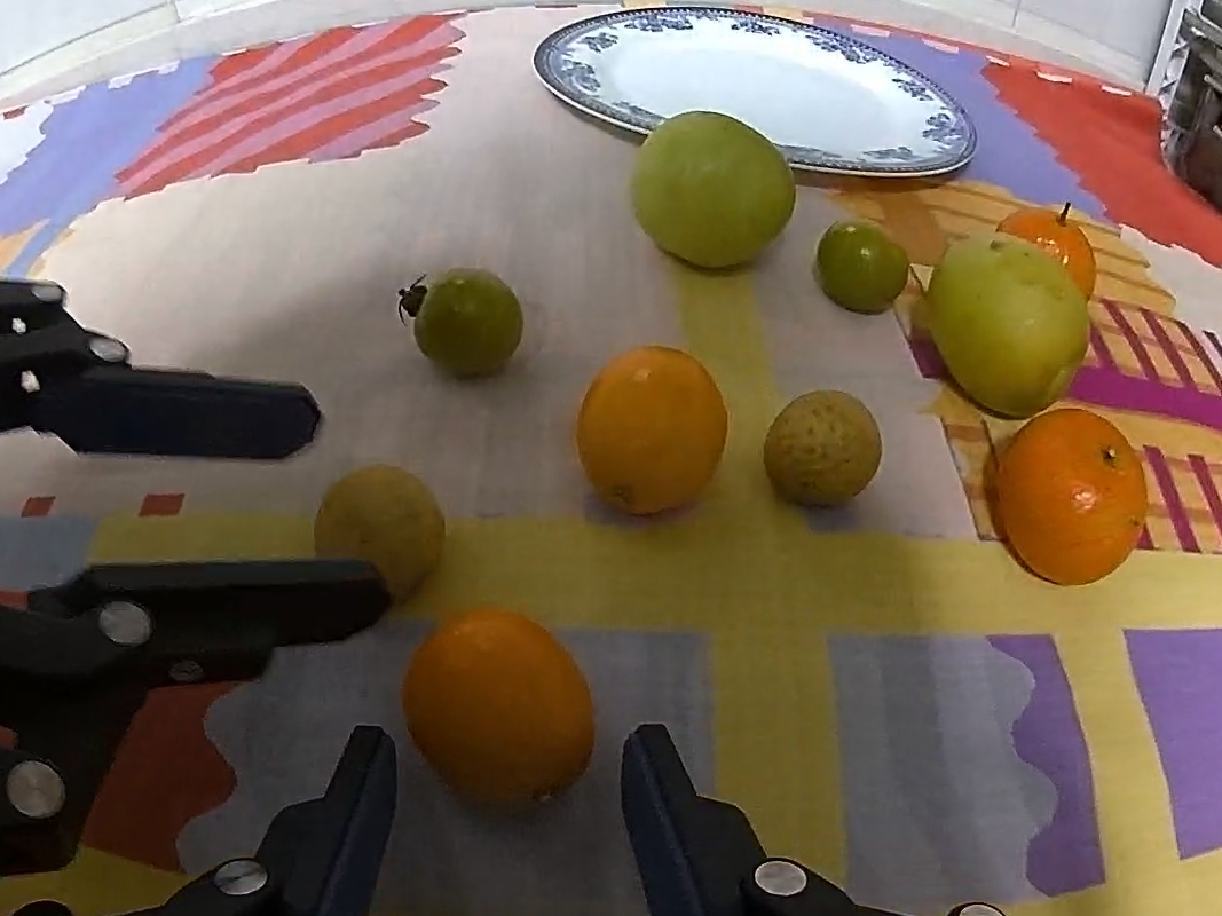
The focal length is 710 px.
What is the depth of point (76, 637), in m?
0.081
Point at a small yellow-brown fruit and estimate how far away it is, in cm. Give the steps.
Position in the image: (385, 524)
Edges: (326, 490), (441, 561)
Apparent span = √((441 − 326)² + (561 − 490)²) = 135 px
True span ≈ 2.8 cm
Distance from the camera = focal length × true span ÷ apparent span = 710 × 2.8 ÷ 135 = 14.7 cm
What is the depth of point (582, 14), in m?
0.334
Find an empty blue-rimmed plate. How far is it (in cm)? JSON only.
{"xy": [751, 84], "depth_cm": 28.0}
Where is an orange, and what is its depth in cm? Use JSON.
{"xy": [499, 702], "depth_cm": 11.0}
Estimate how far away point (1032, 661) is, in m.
0.128
